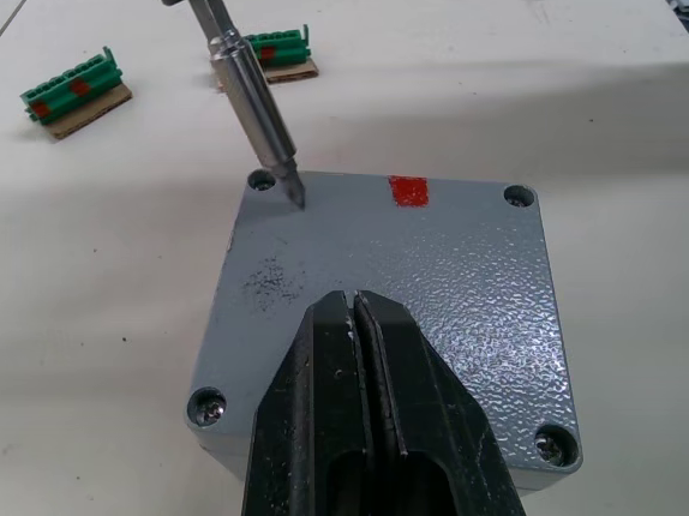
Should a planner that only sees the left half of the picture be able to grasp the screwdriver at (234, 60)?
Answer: Yes.
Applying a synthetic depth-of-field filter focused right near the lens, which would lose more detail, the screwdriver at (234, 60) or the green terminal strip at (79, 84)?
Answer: The green terminal strip.
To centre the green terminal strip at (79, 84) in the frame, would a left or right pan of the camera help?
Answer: Left.
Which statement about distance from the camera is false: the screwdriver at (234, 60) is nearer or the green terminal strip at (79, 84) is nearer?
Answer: The green terminal strip is nearer.
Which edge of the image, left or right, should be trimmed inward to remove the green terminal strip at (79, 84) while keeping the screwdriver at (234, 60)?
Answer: Left.
